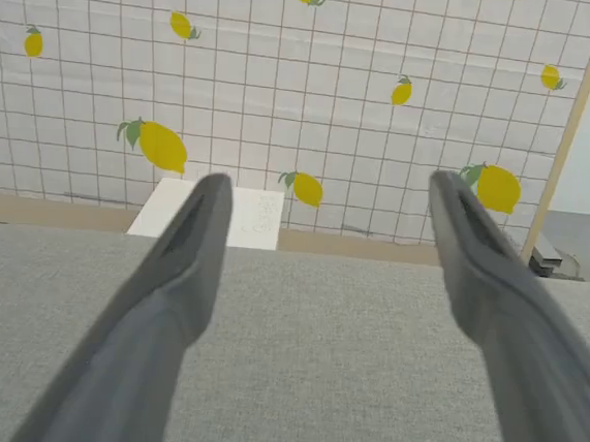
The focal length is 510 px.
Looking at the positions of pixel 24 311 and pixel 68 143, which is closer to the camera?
pixel 24 311

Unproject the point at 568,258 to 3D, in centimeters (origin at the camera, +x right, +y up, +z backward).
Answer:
(58.6, -8.1, -107.7)

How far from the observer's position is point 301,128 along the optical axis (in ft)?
2.773

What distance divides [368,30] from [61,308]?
0.615 metres

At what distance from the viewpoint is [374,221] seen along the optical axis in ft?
3.065

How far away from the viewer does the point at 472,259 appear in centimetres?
8.4

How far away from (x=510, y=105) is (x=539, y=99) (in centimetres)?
4.8

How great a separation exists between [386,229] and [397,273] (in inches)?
22.15

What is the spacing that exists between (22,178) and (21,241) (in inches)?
24.70

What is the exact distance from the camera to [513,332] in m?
0.074

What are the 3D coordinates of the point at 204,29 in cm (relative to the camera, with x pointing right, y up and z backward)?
(-14.3, 30.0, -76.3)

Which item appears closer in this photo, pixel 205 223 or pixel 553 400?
pixel 553 400

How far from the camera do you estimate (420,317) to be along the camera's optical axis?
1.115 ft

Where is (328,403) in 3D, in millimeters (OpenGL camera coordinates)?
(17, -92, -270)

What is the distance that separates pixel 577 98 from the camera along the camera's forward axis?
2.609 ft

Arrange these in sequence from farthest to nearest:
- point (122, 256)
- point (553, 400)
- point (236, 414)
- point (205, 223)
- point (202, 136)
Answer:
point (202, 136) → point (122, 256) → point (236, 414) → point (205, 223) → point (553, 400)

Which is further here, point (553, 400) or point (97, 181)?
point (97, 181)

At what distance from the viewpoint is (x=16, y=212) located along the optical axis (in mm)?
967

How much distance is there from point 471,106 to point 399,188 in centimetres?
18.9

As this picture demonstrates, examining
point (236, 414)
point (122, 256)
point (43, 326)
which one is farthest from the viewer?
point (122, 256)

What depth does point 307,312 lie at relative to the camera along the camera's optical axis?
0.333 metres

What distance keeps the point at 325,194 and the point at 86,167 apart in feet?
1.417

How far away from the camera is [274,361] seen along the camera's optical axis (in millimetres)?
292
